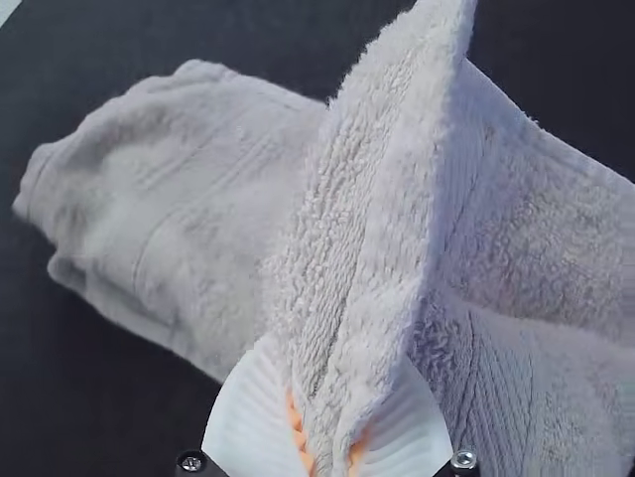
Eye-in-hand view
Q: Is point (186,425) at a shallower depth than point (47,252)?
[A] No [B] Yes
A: B
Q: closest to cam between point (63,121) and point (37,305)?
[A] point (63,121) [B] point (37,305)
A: B
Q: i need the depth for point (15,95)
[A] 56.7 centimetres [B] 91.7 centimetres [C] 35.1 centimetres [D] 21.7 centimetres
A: C
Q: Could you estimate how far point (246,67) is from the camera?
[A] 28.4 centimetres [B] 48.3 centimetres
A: A
